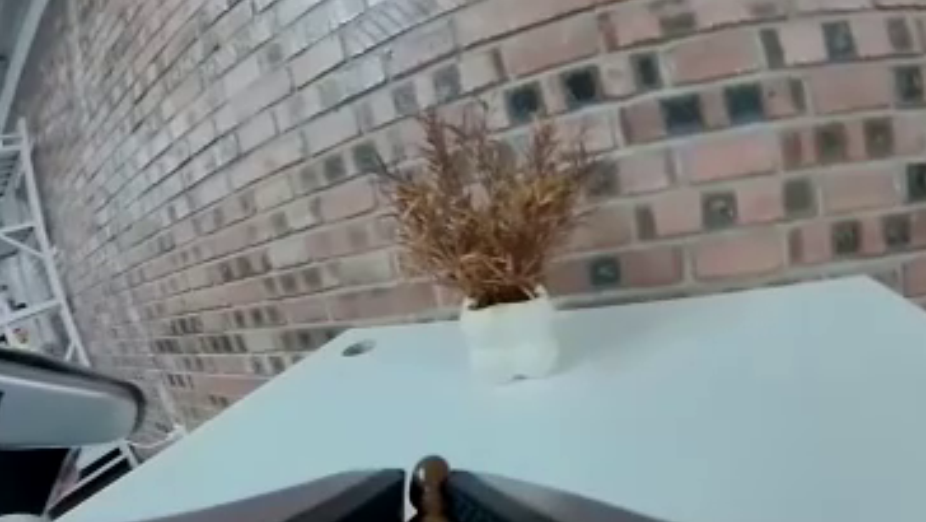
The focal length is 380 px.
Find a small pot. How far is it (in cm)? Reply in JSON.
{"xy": [510, 337], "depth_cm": 35.2}
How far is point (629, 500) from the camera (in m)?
0.20
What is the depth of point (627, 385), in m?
0.31
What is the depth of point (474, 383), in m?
0.39
